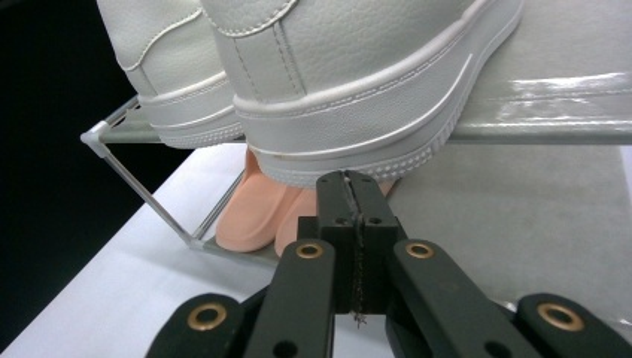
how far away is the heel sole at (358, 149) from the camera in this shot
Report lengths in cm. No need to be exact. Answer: 14
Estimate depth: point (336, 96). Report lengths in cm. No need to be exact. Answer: 12
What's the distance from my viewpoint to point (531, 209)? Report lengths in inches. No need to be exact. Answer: 12
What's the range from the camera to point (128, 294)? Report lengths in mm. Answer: 416
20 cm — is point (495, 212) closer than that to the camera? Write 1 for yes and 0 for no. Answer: 0
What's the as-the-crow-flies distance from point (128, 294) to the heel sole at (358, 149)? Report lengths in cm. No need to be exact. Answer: 41
